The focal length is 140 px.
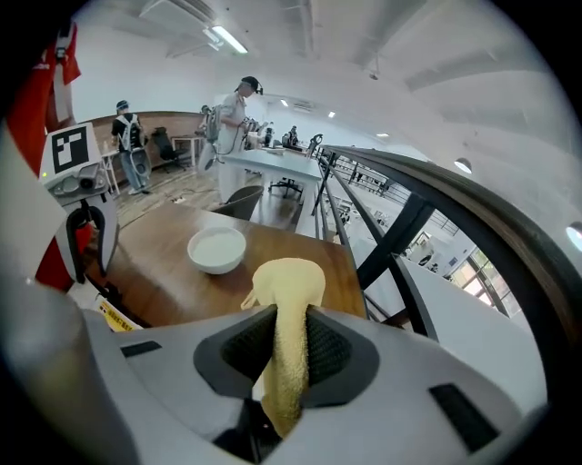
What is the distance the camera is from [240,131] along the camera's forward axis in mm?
1026

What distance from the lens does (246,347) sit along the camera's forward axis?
66 mm

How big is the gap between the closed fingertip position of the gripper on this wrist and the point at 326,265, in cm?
22.6

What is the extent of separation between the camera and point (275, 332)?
9.5 cm

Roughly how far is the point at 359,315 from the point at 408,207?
0.917 ft

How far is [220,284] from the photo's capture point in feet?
0.72

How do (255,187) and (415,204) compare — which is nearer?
(415,204)

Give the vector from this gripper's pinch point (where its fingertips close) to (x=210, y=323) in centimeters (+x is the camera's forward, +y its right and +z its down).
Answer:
(-4.2, -3.9, -0.2)

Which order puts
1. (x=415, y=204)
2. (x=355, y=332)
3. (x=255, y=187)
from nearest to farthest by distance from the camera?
(x=355, y=332) < (x=415, y=204) < (x=255, y=187)

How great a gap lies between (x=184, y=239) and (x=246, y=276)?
182mm

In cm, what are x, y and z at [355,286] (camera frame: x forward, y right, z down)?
(28.0, 14.8, 11.4)

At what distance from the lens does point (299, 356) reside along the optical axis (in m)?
0.08

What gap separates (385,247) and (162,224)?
24.06 inches

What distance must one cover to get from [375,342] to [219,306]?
0.22 metres

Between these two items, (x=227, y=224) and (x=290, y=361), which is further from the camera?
(x=227, y=224)

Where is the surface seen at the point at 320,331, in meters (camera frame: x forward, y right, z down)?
(0.079, 0.021, 0.063)

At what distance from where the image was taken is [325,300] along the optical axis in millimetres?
240

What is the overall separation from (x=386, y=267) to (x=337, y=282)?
0.18 m

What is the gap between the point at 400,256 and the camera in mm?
310

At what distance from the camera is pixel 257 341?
0.251 feet

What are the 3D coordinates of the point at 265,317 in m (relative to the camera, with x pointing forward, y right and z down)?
(0.086, -0.016, 0.057)

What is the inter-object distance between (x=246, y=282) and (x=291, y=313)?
16.1 centimetres

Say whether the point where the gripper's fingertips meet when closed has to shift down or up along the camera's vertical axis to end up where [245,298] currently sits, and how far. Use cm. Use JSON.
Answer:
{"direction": "down", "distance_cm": 5.2}

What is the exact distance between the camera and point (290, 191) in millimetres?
2660

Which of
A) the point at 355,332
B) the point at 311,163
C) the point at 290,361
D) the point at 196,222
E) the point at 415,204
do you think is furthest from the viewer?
the point at 311,163

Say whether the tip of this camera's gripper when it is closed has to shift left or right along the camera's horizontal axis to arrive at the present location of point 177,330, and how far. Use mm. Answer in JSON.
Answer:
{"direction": "left", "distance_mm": 51}

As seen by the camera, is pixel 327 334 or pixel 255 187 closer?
pixel 327 334
